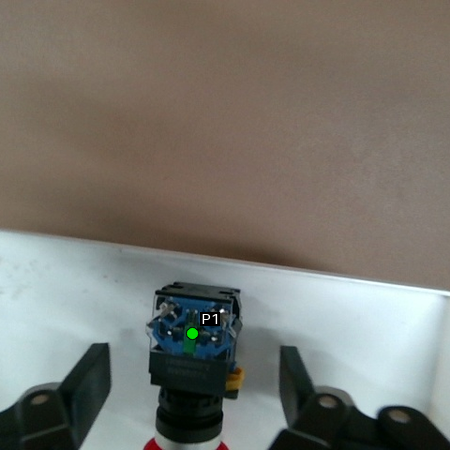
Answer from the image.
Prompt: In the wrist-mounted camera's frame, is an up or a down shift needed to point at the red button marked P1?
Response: Up.

